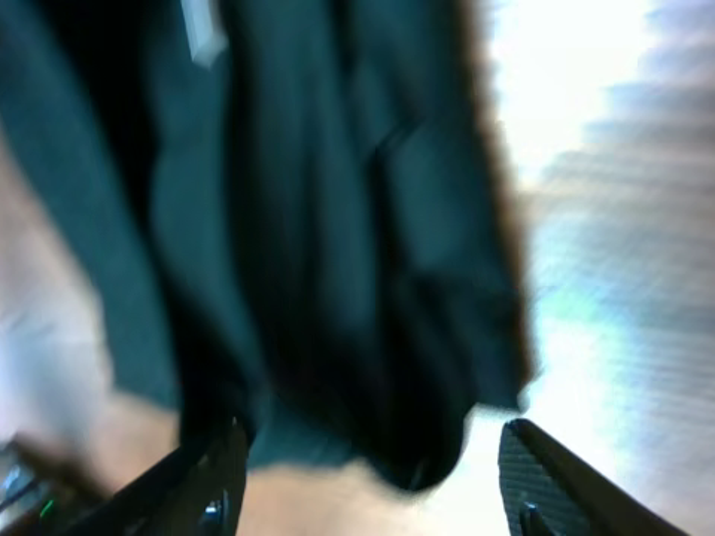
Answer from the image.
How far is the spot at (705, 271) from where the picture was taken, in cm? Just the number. 12.5
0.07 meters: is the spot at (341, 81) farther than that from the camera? Yep
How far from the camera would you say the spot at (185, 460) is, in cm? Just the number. 7.3
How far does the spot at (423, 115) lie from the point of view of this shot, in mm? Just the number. 145
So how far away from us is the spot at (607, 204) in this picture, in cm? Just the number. 13.1
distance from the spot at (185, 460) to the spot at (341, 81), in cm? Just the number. 12.0
